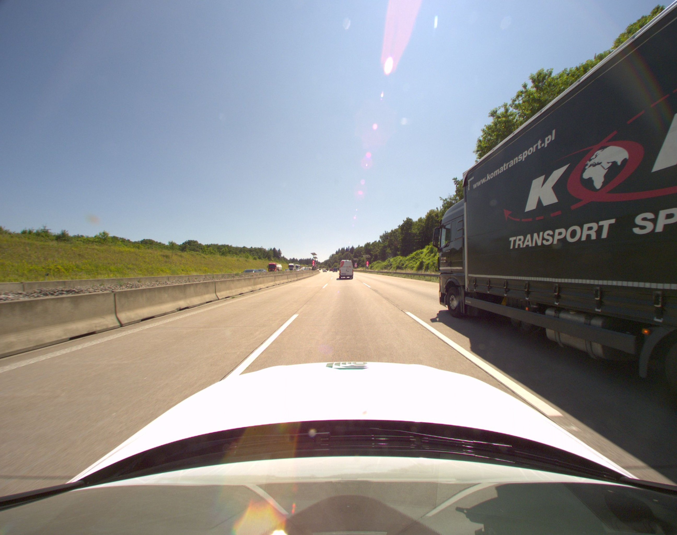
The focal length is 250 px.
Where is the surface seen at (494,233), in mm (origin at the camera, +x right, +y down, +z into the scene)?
(3211, -677, 5383)

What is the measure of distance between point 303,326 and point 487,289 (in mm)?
4542

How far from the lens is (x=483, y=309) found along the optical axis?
596 cm

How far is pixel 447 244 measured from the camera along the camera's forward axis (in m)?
7.74

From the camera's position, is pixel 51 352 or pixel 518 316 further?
pixel 51 352

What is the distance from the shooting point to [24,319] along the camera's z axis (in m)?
5.16

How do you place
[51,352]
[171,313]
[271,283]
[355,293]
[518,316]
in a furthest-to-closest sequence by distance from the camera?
[271,283] → [355,293] → [171,313] → [51,352] → [518,316]

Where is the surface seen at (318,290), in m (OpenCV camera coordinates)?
(-1.77, 1.73, 18.13)

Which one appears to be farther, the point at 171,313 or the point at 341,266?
the point at 341,266

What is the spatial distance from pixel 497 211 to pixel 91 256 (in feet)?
154

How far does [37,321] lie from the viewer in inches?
211

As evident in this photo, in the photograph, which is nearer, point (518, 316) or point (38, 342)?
point (518, 316)

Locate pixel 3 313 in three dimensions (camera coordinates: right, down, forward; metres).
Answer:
(-6.51, 0.90, 4.86)

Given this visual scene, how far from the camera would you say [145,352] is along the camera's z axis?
16.0 ft

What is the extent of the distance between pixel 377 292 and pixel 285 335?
10309 mm

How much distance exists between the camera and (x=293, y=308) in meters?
9.87

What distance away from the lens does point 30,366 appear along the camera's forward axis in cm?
427

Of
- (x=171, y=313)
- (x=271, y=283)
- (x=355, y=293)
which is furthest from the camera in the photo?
(x=271, y=283)

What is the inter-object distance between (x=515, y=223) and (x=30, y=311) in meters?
9.89

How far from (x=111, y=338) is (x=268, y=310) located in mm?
4462

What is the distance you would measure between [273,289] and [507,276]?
17427 mm

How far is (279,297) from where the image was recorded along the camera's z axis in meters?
13.9

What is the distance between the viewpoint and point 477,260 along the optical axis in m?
6.22
